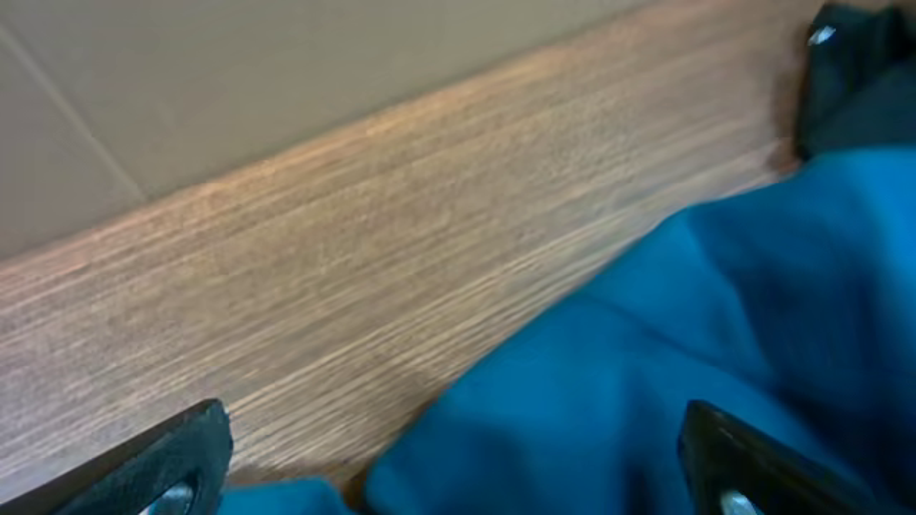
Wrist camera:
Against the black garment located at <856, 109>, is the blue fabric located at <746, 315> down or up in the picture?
down
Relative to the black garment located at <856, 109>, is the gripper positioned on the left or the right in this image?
left
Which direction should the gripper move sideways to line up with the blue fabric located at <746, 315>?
right
